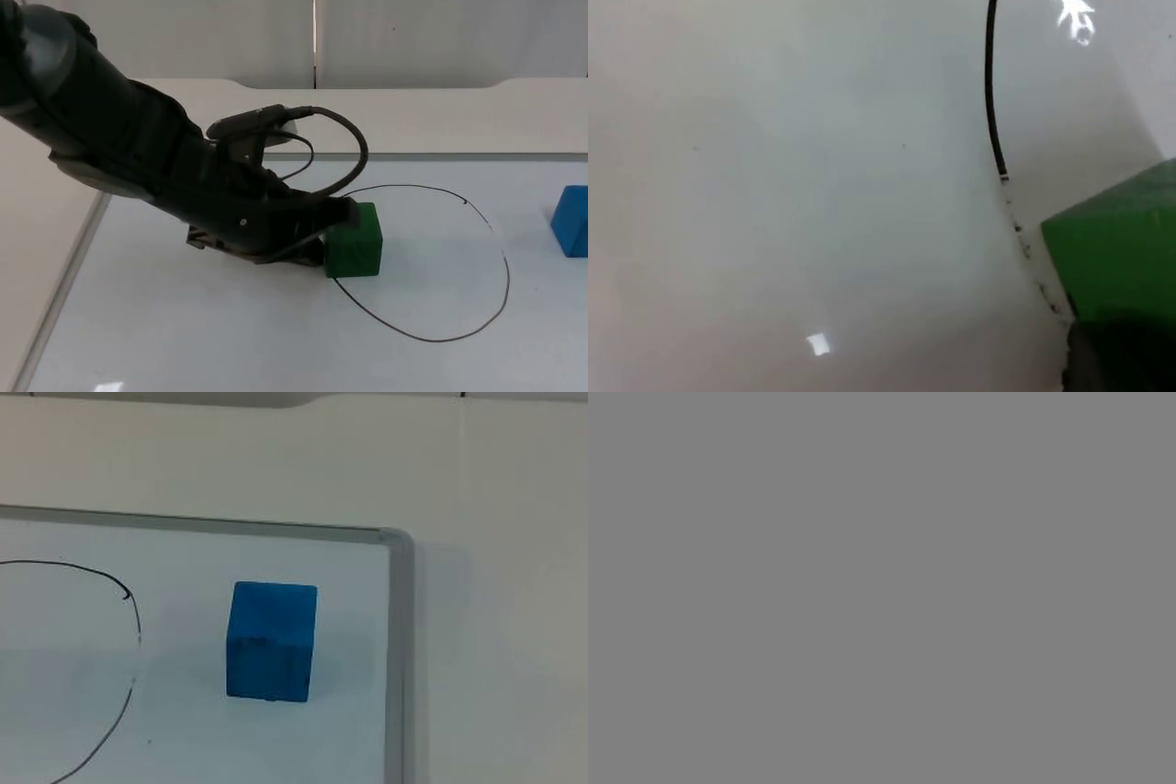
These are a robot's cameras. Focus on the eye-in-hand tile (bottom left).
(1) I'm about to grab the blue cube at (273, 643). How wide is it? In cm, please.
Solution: Approximately 4.8 centimeters.
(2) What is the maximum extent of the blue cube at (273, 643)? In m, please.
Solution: Approximately 0.068 meters.
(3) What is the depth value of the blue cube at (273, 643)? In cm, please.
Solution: Approximately 44.4 centimeters.
